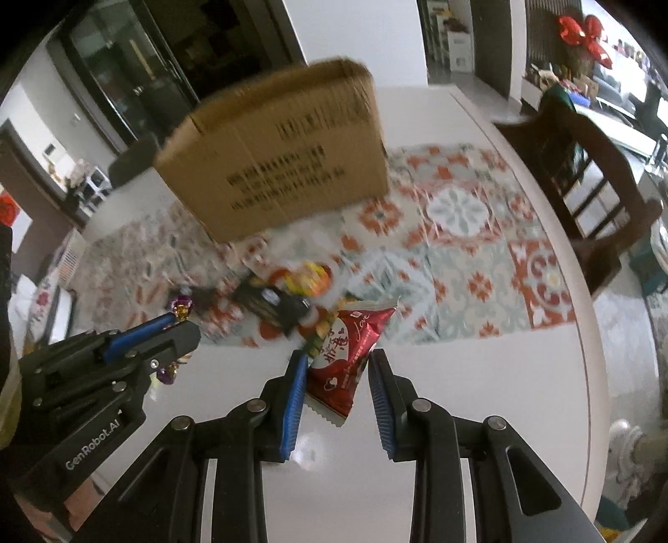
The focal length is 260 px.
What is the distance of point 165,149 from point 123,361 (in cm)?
25.7

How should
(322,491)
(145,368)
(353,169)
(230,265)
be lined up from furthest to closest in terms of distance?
1. (230,265)
2. (353,169)
3. (322,491)
4. (145,368)

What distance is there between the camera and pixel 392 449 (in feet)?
0.209

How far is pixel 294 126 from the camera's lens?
195 millimetres

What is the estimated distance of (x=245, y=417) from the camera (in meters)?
0.068

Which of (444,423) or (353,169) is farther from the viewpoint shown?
(353,169)

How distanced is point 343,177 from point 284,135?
0.082 metres

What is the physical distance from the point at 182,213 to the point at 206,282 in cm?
20.5

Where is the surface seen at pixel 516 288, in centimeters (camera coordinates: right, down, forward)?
(17.2, 0.1, 20.6)

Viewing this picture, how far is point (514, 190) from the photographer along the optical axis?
0.843ft

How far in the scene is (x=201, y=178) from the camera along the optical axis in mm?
221

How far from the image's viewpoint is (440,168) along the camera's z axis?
0.985 ft

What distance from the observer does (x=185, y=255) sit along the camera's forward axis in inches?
13.46

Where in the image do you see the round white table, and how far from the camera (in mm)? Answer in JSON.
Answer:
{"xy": [479, 376], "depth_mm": 182}

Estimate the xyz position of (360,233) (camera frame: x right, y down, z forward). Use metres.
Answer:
(0.025, -0.059, 0.277)

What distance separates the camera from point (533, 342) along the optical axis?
0.179m

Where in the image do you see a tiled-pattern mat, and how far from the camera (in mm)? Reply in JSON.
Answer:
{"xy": [459, 250], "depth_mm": 240}

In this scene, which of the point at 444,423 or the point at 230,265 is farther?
the point at 230,265

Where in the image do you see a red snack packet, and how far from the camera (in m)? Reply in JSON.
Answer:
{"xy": [348, 355], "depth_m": 0.109}

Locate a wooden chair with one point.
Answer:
[585, 166]

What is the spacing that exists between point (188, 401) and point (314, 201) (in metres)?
0.270
